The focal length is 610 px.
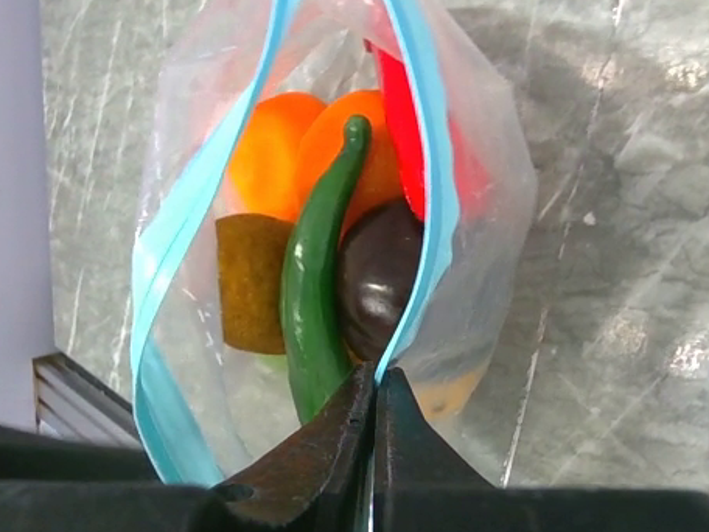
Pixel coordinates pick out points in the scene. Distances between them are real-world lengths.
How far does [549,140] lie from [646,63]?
4.8cm

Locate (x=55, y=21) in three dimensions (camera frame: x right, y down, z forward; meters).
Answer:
(-0.250, -0.204, 0.541)

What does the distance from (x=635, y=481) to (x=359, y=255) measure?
0.158 metres

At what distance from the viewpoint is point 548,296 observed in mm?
269

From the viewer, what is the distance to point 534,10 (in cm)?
25.9

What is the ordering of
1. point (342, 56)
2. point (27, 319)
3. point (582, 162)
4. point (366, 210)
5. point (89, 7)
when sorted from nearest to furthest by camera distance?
point (366, 210) < point (582, 162) < point (342, 56) < point (89, 7) < point (27, 319)

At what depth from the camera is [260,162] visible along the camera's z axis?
29.1 cm

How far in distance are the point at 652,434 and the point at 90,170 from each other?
1.566 feet

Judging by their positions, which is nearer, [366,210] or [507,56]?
[366,210]

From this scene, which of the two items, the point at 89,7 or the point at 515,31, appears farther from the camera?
the point at 89,7

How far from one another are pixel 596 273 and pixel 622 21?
0.327 feet

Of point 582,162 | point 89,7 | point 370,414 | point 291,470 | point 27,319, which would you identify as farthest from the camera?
point 27,319

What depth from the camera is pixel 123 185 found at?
50.4cm

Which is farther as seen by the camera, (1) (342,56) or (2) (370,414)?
(1) (342,56)

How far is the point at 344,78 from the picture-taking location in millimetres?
332

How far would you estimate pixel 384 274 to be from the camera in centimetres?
20.8

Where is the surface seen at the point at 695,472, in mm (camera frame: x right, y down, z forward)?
(139, 84, 233)

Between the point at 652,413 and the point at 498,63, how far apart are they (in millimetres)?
166

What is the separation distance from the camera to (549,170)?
0.861 ft

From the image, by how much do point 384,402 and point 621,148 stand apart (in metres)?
0.176

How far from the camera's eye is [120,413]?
1.851 ft

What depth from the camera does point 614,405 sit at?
25.4 centimetres

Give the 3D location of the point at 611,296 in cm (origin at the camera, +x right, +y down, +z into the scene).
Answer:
(10.8, 1.3, 25.0)
